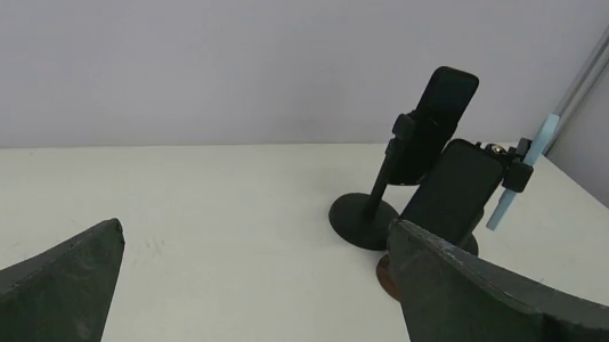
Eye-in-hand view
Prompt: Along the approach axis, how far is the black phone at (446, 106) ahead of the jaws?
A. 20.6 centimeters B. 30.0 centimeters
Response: B. 30.0 centimeters

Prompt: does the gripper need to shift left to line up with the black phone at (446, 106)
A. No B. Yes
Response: A. No

